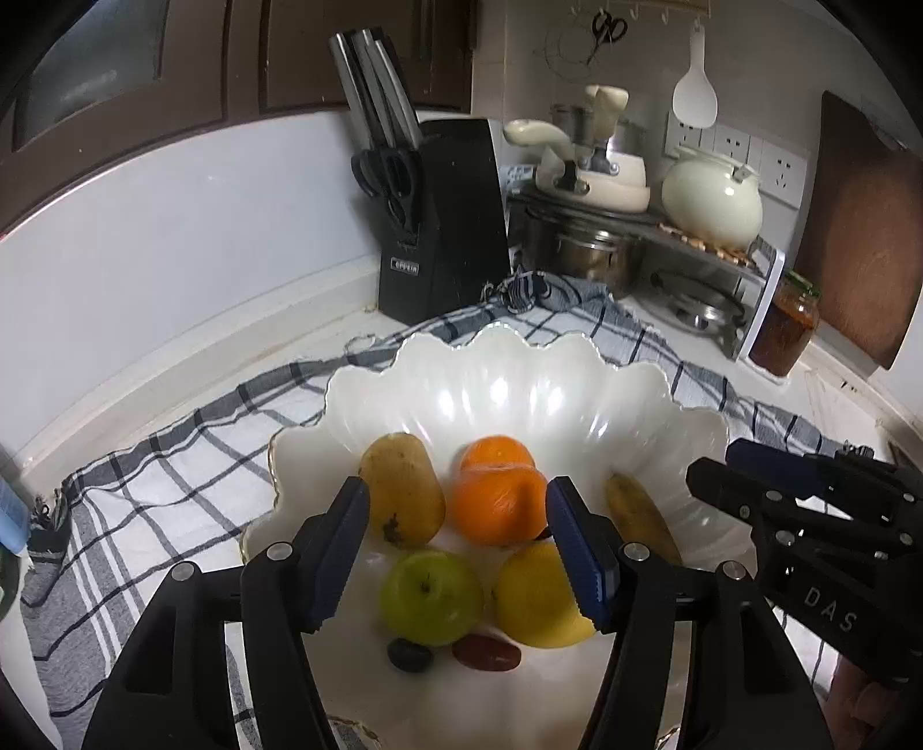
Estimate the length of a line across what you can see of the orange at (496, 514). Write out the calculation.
Real size ≈ 4.4 cm
Opposite edges: (496, 465), (496, 546)
Size in pixels = 546 - 465 = 81 px
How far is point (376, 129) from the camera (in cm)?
26.2
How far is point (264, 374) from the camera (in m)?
0.293
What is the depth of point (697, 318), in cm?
44.5
